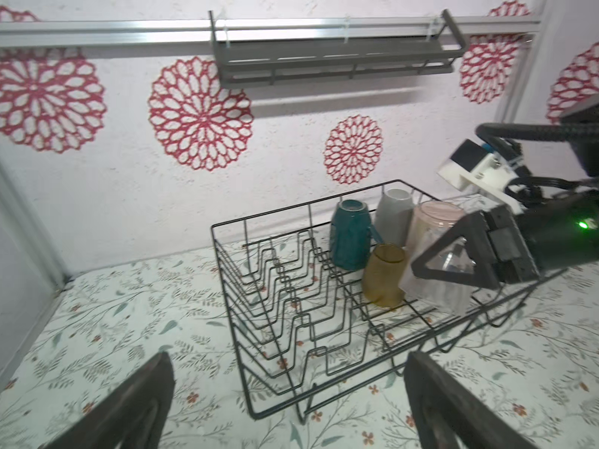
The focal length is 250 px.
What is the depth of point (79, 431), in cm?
6.0
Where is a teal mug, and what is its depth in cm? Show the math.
Location: (352, 228)
Edge pixels: (356, 200), (356, 270)
Size in the image = 270 − 200 = 70 px
Actual size ≈ 12.6 cm
Depth = focal length × actual size ÷ size in the image = 250 × 12.6 ÷ 70 = 45.0 cm
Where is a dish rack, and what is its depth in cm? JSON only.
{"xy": [317, 343], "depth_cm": 38.5}
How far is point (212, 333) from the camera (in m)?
0.408
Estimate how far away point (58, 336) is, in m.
0.413
